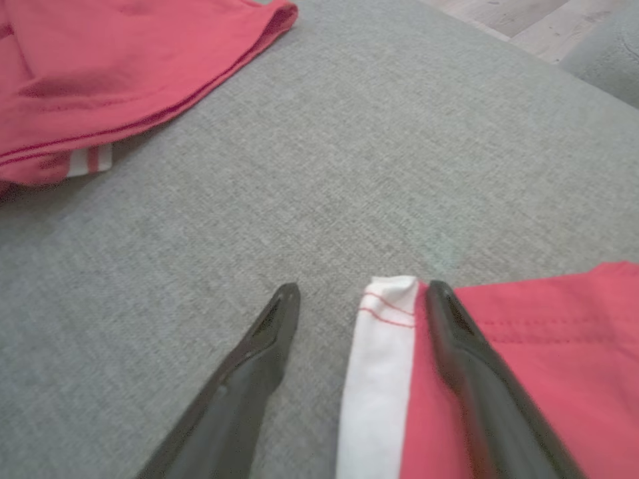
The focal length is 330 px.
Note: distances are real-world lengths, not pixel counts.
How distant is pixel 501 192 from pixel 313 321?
3.47 inches

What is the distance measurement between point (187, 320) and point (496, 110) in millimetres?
161

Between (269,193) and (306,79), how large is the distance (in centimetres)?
7.3

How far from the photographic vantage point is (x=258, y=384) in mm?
76

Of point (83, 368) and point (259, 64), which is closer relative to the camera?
point (83, 368)

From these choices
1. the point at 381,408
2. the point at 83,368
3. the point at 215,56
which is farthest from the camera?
the point at 215,56

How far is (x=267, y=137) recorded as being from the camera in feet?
0.472

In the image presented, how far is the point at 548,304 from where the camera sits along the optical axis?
0.302 ft

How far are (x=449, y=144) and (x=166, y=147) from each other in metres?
0.118

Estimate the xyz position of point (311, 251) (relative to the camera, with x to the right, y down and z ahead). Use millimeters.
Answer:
(-3, 4, 112)

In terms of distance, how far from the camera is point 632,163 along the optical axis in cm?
13.5

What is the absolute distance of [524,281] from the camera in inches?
3.93

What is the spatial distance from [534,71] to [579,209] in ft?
0.354

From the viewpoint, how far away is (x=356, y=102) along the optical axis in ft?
0.510

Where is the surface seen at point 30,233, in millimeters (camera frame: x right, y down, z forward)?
(-102, -2, 126)

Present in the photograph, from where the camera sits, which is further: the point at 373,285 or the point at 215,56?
the point at 215,56

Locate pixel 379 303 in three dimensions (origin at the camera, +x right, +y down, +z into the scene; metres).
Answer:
(0.018, 0.019, 0.097)

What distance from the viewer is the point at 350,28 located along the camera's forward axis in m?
0.200

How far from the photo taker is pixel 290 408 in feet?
0.283

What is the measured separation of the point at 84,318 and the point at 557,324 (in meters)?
0.144

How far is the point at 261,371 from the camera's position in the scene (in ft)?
0.255

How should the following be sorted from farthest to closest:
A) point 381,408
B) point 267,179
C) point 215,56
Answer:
point 215,56 → point 267,179 → point 381,408

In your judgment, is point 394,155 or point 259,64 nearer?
point 394,155
